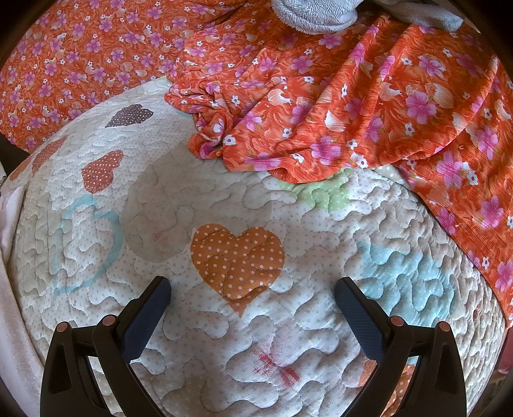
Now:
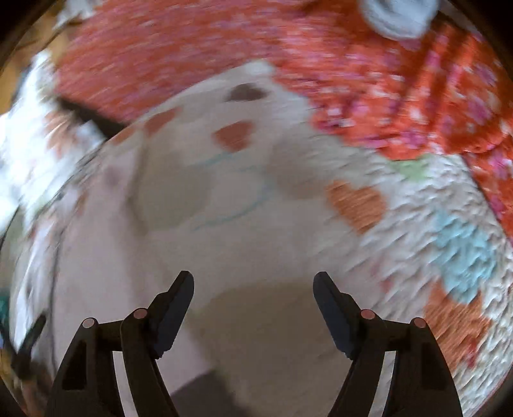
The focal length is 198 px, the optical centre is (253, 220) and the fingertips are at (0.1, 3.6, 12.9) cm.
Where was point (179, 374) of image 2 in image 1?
out of view
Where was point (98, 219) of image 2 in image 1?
out of view
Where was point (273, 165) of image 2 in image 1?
[132, 209]
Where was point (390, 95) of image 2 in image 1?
[295, 100]
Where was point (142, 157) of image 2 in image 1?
[22, 199]
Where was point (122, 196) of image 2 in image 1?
[4, 248]
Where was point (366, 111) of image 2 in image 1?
[260, 123]
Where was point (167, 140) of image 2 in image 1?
[43, 179]
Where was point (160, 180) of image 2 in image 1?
[30, 229]
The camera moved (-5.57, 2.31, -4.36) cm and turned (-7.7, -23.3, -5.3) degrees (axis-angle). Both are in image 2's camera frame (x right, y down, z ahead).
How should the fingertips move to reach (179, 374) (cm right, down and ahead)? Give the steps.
Same point in image 1: out of view, so can't triangulate
Depth ≈ 11.8 cm
Right of the camera ≈ -6.2 cm
Down from the camera ≈ 12.7 cm
From the fingertips = (right, down, depth) − fingertips = (-6.2, 12.7, 11.8) − (0.1, 3.6, 12.9) = (-6.3, 9.1, -1.1) cm
Between the fingers? no
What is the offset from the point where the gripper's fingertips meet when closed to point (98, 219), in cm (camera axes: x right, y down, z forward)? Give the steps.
Same point in image 1: out of view, so can't triangulate
Depth ≈ 22.5 cm
Right of the camera ≈ -22.9 cm
Down from the camera ≈ -0.2 cm
From the fingertips = (right, down, depth) − fingertips = (-22.9, -0.2, 22.5) − (0.1, 3.6, 12.9) = (-23.0, -3.8, 9.6) cm
Between the fingers? no
